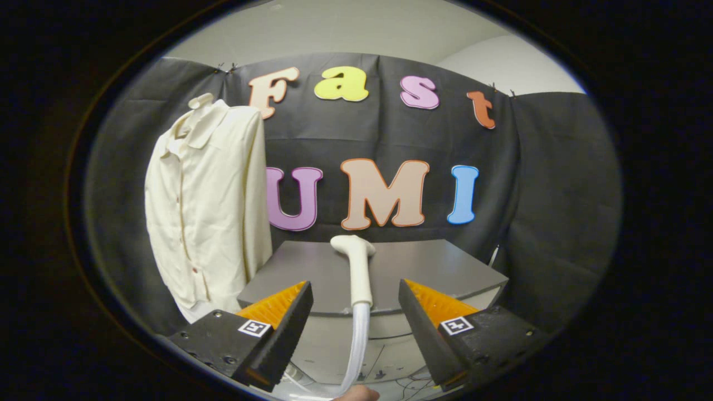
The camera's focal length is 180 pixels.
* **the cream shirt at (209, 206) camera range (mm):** 251
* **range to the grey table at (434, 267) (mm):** 373
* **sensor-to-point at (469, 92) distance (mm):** 622
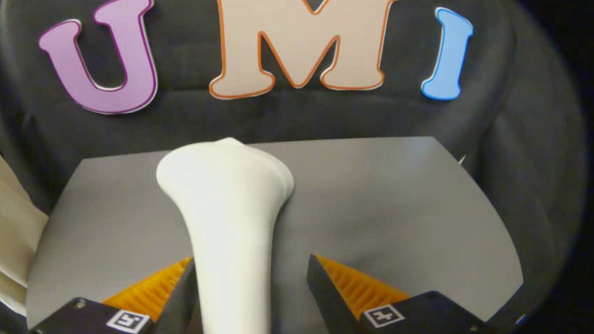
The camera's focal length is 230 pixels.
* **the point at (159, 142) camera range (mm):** 387
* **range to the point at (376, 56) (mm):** 346
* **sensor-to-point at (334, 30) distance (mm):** 299
